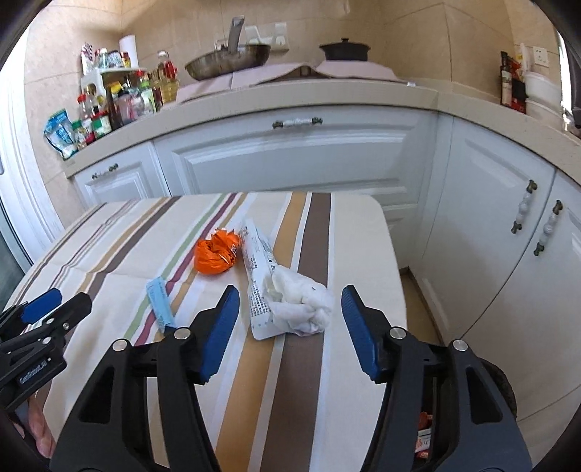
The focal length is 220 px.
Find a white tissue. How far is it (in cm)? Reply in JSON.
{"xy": [301, 304], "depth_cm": 14.6}
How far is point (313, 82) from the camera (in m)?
0.421
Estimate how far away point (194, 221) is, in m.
0.319
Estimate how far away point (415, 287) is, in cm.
83.4
